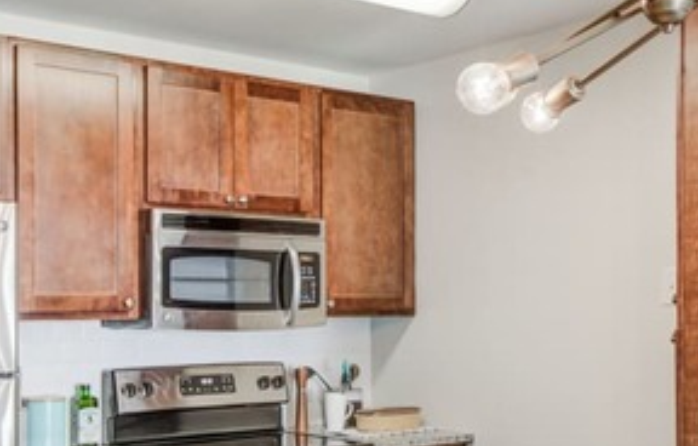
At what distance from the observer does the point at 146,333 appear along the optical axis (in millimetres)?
3984

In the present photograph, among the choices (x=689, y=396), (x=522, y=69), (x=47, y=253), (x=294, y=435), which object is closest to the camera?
(x=522, y=69)

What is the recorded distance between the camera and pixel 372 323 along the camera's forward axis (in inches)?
182

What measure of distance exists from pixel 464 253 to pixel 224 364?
1052 mm

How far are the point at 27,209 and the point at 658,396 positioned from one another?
214cm

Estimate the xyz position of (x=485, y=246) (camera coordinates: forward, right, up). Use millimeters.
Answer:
(4117, 541, -93)

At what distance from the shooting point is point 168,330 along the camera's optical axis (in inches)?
156

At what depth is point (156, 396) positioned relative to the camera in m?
3.90

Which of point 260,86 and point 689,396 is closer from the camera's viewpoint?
point 689,396

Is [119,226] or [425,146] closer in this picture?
[119,226]

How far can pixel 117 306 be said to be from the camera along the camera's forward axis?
3.60 metres

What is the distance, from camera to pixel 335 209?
4211 mm

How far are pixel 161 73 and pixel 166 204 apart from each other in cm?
46

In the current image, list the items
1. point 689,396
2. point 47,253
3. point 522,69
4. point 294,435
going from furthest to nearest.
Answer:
point 294,435
point 47,253
point 689,396
point 522,69

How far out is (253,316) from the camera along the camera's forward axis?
3862mm

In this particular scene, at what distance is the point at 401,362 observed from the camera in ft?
14.7

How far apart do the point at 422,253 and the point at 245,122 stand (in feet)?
3.18

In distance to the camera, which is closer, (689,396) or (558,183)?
(689,396)

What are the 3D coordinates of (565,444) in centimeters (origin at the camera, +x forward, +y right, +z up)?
(371, 78, -80)

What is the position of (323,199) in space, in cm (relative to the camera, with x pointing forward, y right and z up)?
(416, -10, 9)

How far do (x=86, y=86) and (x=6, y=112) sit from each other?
295mm

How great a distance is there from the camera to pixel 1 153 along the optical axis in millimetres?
3398

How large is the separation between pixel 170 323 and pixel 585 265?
1474mm
